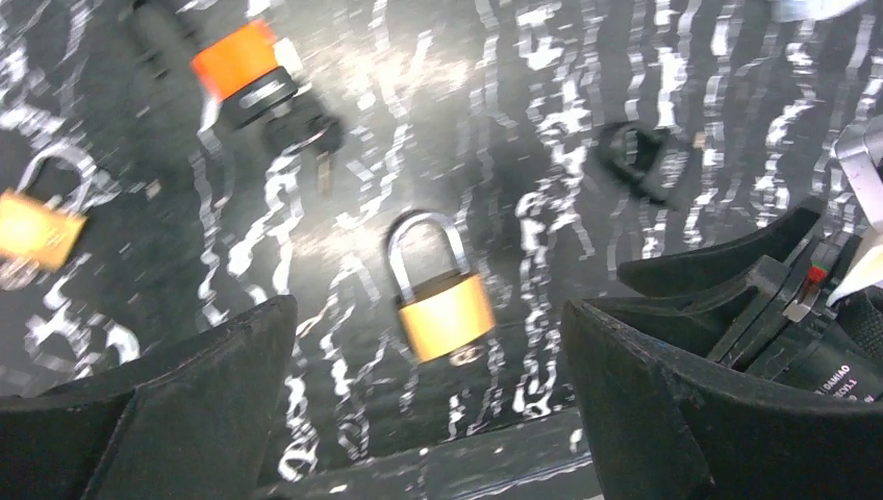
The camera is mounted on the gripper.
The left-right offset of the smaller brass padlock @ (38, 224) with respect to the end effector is 209 millimetres to the left.
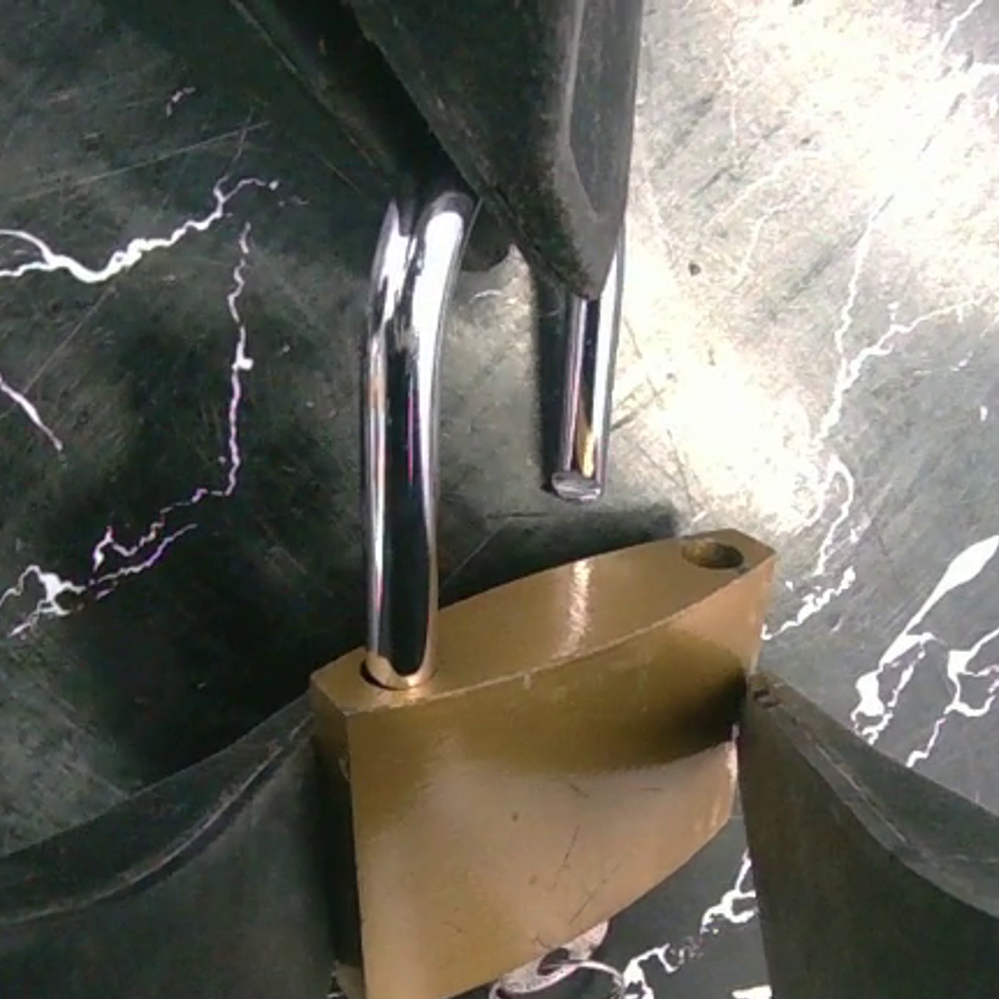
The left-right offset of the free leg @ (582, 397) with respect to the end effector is 11 millimetres to the right.
